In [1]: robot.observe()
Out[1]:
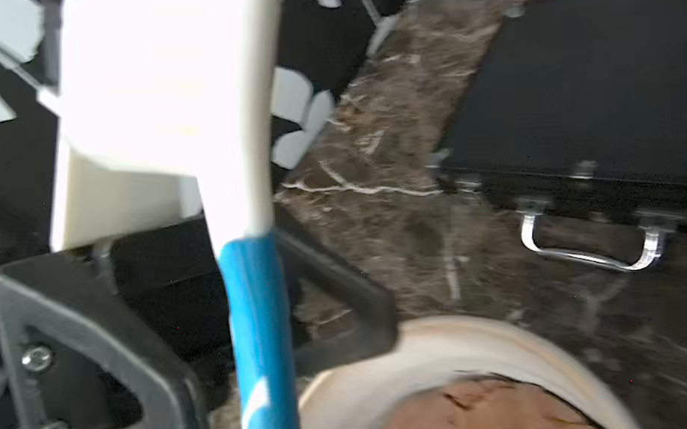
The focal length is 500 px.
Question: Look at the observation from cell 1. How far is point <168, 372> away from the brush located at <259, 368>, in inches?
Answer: about 1.8in

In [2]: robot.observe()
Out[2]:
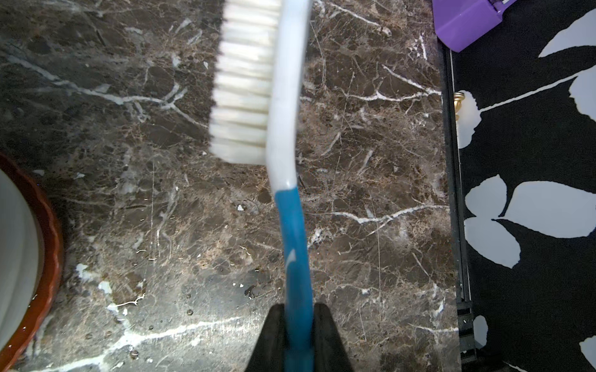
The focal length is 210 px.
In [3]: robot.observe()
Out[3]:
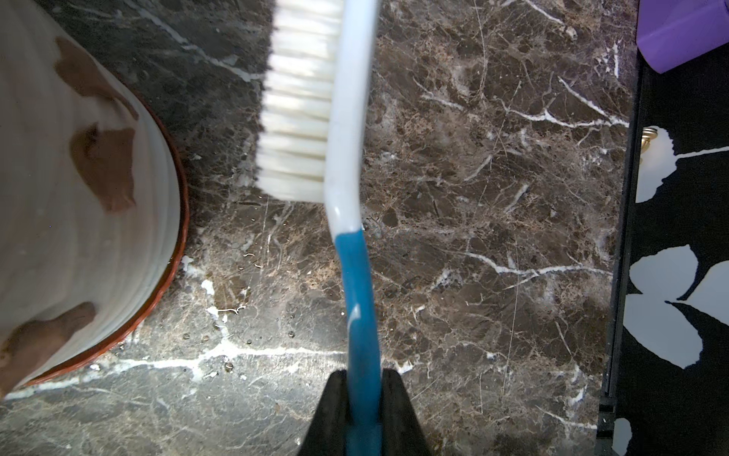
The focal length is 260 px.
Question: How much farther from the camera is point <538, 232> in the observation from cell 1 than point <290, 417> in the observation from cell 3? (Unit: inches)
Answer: 10.3in

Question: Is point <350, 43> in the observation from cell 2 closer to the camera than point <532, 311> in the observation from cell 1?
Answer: yes

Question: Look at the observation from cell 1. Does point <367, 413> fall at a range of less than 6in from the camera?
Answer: no

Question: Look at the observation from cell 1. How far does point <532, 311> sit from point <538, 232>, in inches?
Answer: about 2.9in

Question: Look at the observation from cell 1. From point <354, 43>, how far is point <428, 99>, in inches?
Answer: about 7.9in

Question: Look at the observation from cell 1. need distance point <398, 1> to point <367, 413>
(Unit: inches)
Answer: about 26.8in

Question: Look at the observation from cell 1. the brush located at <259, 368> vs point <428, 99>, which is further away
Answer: point <428, 99>

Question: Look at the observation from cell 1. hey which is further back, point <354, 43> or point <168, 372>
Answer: point <354, 43>

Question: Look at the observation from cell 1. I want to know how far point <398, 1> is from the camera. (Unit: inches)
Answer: about 33.1in

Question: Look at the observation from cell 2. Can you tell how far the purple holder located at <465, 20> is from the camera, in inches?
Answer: about 13.3in

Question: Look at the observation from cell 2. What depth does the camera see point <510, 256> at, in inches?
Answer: about 13.1in

